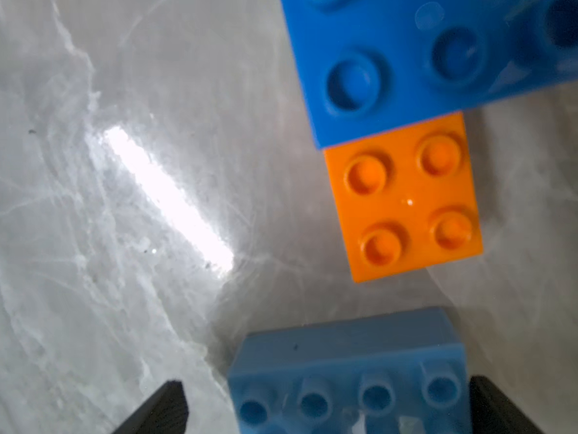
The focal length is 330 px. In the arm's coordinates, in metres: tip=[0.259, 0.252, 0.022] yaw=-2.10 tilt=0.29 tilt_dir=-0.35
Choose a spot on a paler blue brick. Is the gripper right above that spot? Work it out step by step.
Paler blue brick: at (351, 408)
Going straight down, the gripper lands at: (320, 400)
Gap right in the picture ≈ 0.010 m
Gap up in the picture ≈ 0.003 m
Picture right, in the arm's axes = (cos(yaw), sin(yaw)) = (cos(-2.10), sin(-2.10)) = (-0.505, -0.863)
Picture up, in the arm's axes = (-sin(yaw), cos(yaw)) = (0.863, -0.505)
Move = gap right · picture right + gap up · picture up = 0.010 · (-0.505, -0.863) + 0.003 · (0.863, -0.505) = (-0.002, -0.010) m
New position = tip + move = (0.259, 0.252) + (-0.002, -0.010) = (0.257, 0.242) m
Distance to move = √((-0.002)² + (-0.010)²) = 0.010 m
Lined up (within 0.02 m)? 0.010 < 0.02, so yes
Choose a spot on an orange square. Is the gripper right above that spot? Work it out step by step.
Orange square: at (404, 198)
Going straight down, the gripper lands at: (320, 400)
Gap right in the picture ≈ 0.021 m
Gap up in the picture ≈ 0.055 m
Picture right, in the arm's axes = (cos(yaw), sin(yaw)) = (cos(-2.10), sin(-2.10)) = (-0.505, -0.863)
Picture up, in the arm's axes = (-sin(yaw), cos(yaw)) = (0.863, -0.505)
Move = gap right · picture right + gap up · picture up = 0.021 · (-0.505, -0.863) + 0.055 · (0.863, -0.505) = (0.037, -0.046) m
New position = tip + move = (0.259, 0.252) + (0.037, -0.046) = (0.296, 0.206) m
Distance to move = √(0.037² + (-0.046)²) = 0.059 m
Lined up (within 0.02 m)? 0.059 ≥ 0.02, so no
